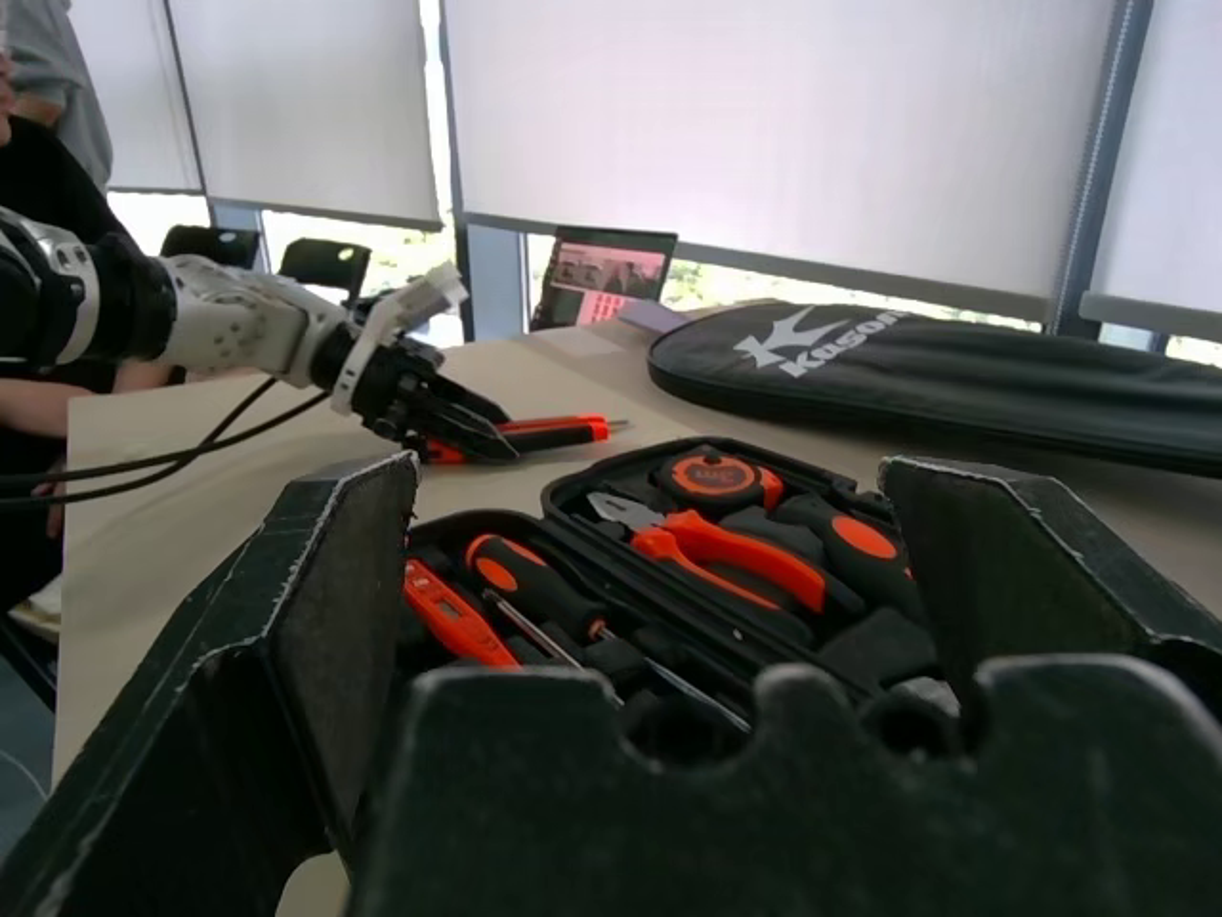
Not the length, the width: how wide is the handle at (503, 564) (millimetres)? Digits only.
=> 21
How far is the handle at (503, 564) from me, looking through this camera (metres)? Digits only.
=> 0.327
